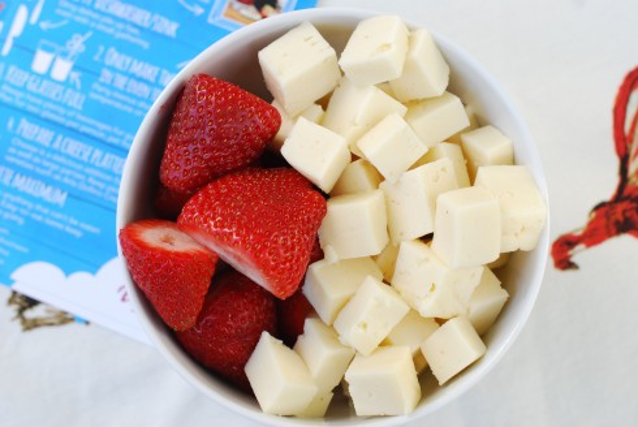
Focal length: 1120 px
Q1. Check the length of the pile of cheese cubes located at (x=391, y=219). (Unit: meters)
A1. 0.109 meters.

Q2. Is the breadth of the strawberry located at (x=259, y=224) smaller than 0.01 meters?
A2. No.

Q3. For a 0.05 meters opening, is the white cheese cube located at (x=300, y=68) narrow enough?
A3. Yes.

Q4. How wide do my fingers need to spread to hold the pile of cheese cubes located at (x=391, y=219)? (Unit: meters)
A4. 0.060 meters.

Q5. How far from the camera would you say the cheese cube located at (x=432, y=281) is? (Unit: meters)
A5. 0.300 meters.

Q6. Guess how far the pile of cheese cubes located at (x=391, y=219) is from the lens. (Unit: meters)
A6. 0.310 meters.

